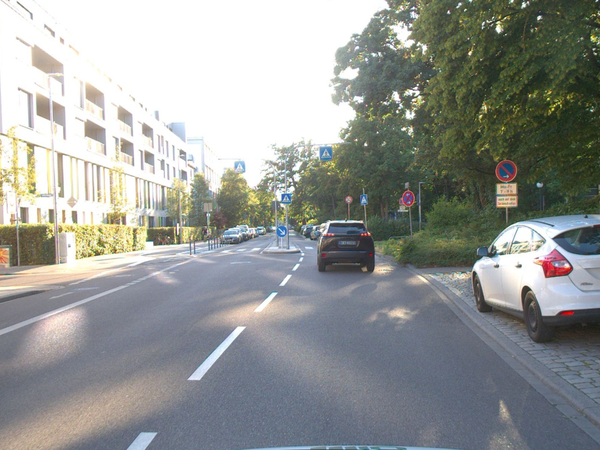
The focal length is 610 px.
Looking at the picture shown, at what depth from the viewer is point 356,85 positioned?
2230 centimetres

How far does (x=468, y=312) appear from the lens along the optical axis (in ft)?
33.2

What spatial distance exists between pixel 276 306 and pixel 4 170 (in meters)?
23.3

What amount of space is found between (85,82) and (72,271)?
2697 cm

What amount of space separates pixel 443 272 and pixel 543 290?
32.7 feet

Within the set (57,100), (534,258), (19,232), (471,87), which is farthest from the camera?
(57,100)

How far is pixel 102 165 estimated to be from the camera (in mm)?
51617

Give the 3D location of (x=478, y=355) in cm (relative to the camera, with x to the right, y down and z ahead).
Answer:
(206, 143, 691)

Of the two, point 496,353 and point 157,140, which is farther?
point 157,140

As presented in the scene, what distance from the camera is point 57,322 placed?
411 inches

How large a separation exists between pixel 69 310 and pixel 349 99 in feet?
57.7

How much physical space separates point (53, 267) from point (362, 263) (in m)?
15.9

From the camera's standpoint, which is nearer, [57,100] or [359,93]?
[359,93]

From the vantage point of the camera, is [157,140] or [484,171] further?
[157,140]

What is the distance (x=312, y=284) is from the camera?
14850mm

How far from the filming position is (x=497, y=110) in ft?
49.0

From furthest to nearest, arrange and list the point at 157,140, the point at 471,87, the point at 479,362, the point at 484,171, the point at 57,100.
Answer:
the point at 157,140, the point at 57,100, the point at 484,171, the point at 471,87, the point at 479,362

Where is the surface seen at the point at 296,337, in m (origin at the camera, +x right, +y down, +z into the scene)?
(-0.04, 1.43, 8.05)

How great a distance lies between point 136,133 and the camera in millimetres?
63647

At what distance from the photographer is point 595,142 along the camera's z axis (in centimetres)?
1455

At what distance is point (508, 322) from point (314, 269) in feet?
35.6

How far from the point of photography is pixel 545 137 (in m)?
18.2

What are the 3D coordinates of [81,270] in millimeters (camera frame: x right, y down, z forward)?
(-8801, 1759, 24832)
